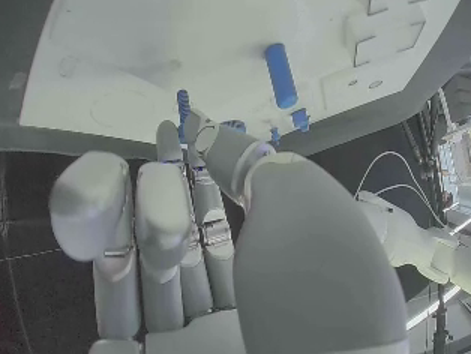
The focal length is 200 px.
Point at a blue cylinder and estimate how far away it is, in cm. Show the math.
Pixel: (279, 72)
Opposite edges: (273, 46), (289, 107)
Apparent size = √((289 − 273)² + (107 − 46)²) = 63 px
Physical size ≈ 4.1 cm
Depth = focal length × physical size ÷ apparent size = 200 × 4.1 ÷ 63 = 13.0 cm
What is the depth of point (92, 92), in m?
0.132
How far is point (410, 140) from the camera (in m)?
0.655
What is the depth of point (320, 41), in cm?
15.6
